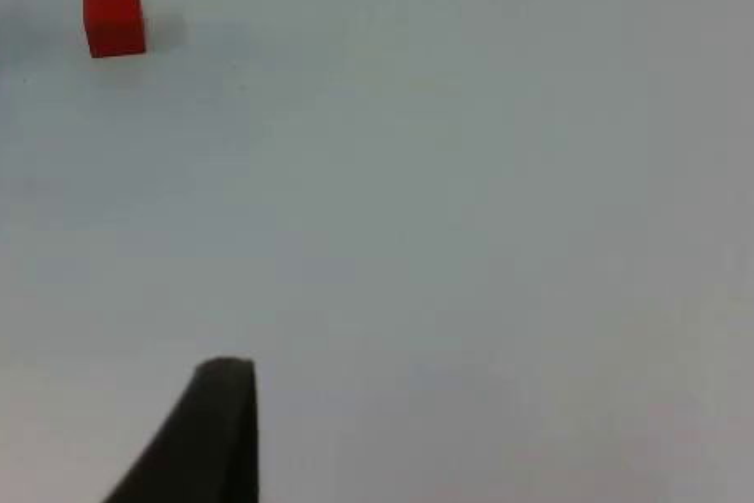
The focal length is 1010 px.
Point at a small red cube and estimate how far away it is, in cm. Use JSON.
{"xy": [112, 4], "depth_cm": 53.7}
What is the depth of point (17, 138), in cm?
51.2
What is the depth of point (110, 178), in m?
0.50
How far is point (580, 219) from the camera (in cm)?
48.4
